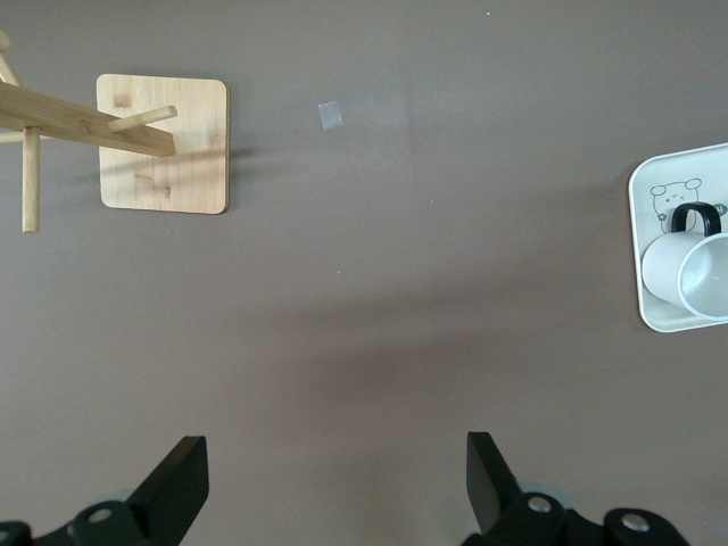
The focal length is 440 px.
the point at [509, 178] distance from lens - 53.4 centimeters
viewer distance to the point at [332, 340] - 57.9 centimeters
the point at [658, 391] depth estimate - 57.2 centimeters
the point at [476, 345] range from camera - 57.1 centimeters
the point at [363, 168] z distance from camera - 53.9 centimeters
